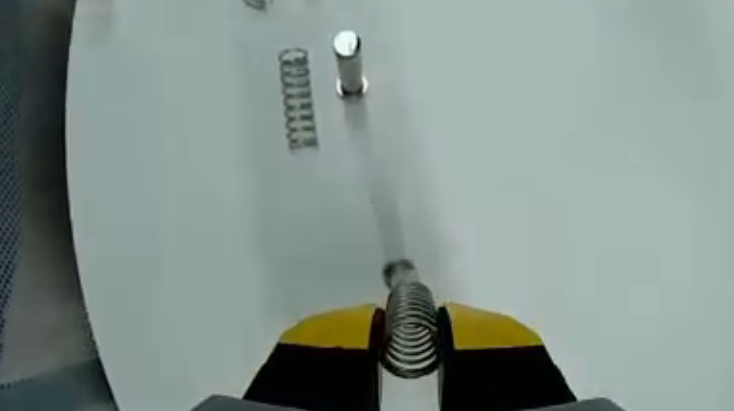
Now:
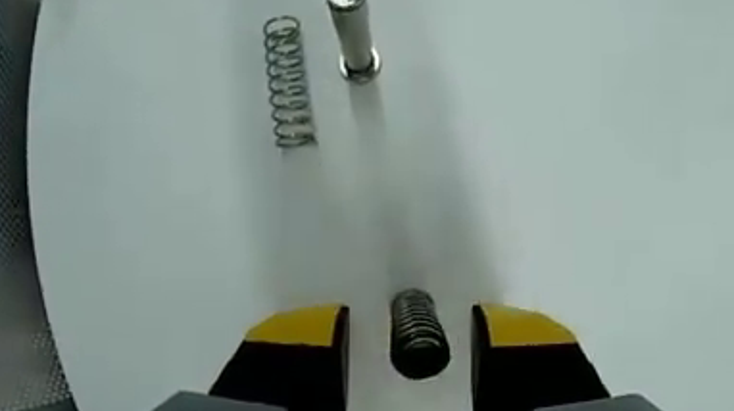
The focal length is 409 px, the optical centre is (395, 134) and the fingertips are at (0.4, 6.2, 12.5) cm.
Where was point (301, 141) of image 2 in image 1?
[307, 145]
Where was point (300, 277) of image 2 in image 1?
[301, 270]
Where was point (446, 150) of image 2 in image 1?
[419, 162]
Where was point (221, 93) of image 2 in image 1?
[243, 105]
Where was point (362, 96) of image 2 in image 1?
[354, 113]
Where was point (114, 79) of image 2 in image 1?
[148, 89]
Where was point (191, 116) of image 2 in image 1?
[218, 122]
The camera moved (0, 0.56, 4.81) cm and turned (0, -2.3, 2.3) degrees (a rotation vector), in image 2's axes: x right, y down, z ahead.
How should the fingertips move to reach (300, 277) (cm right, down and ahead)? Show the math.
In image 1: (301, 270)
Lens distortion: small
With the camera's turn undone = (301, 270) rotated by (0, 2.3, -2.3) degrees = (324, 272)
Parallax in x = 324 - 300 = 24 px
Pixels from centre = 324 - 395 = -71 px
Depth = (focal length * move right - pixels from centre * move ahead) / parallax = (409 * 0 - (-71) * 4.81) / 24 = (0 - (-341.51)) / 24 = 341.51 / 24 = 14.2 cm
Right of the camera ≈ -3.5 cm
Down from the camera ≈ 5.3 cm
Offset = (right, down, depth) - fingertips = (-3.5, 5.3, 14.2) - (0.4, 6.2, 12.5) = (-3.9, -0.9, 1.7) cm
Between the fingers? no
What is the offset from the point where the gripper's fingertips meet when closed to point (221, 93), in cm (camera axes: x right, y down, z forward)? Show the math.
In image 1: (243, 105)
Lens distortion: small
With the camera's turn undone = (243, 105) rotated by (0, 2.3, -2.3) degrees = (260, 111)
Parallax in x = 260 - 221 = 39 px
Pixels from centre = 260 - 395 = -135 px
Depth = (focal length * move right - pixels from centre * move ahead) / parallax = (409 * 0 - (-135) * 4.81) / 39 = (0 - (-649.35)) / 39 = 649.35 / 39 = 16.7 cm
Right of the camera ≈ -7.5 cm
Down from the camera ≈ -1.8 cm
Offset = (right, down, depth) - fingertips = (-7.5, -1.8, 16.7) - (0.4, 6.2, 12.5) = (-7.9, -8.0, 4.2) cm
Between the fingers? no
